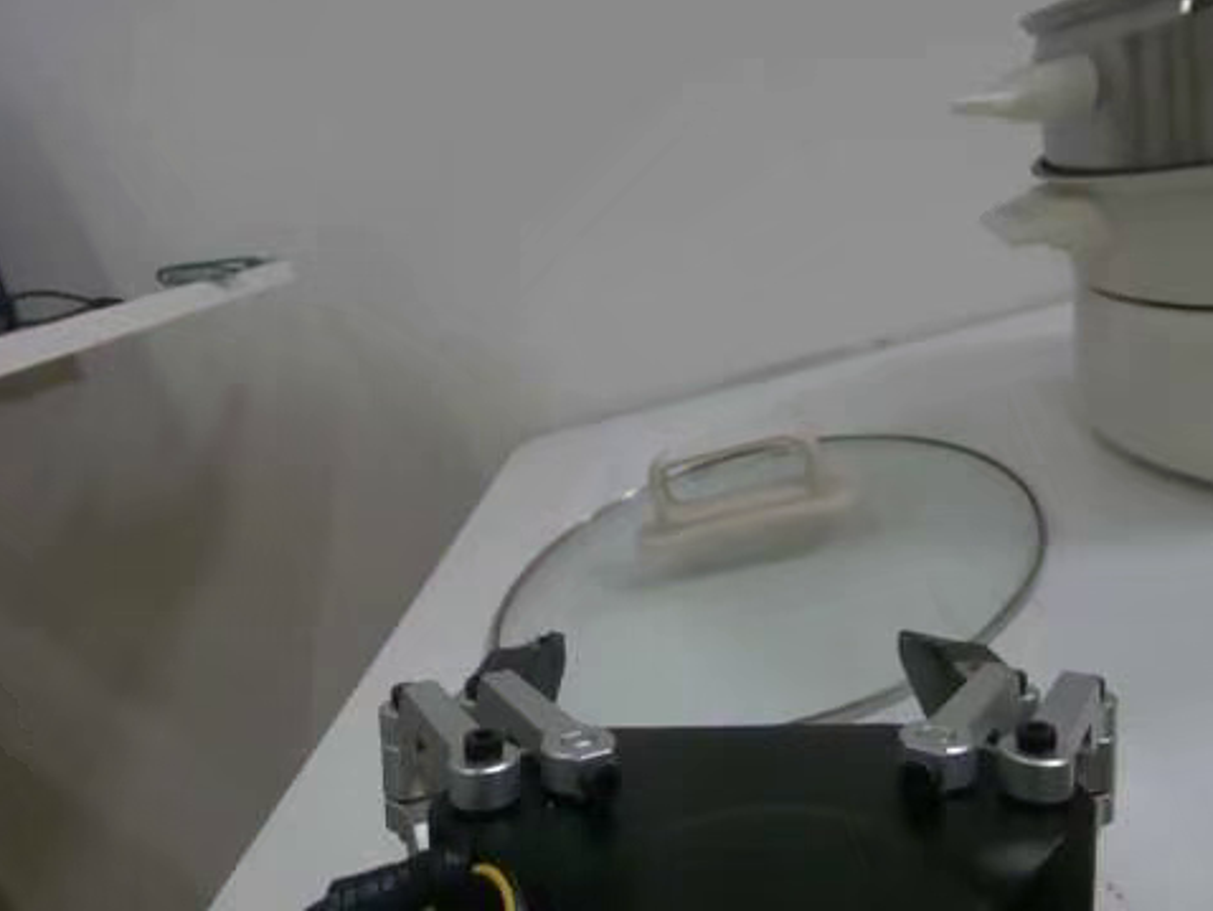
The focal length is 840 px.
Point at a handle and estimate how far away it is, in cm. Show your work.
Position in the image: (1051, 92)
Edge pixels: (955, 110), (1099, 81)
Span in the image = sqrt((1099 - 955)^2 + (110 - 81)^2) = 147 px
Physical span: about 6.8 cm
Distance = focal length * physical span / span in the image = 840 * 6.8 / 147 = 38.9 cm
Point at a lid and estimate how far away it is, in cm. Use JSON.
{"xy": [729, 595], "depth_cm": 41.7}
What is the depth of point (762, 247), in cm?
71.7
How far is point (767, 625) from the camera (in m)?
0.384
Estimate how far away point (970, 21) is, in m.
0.642
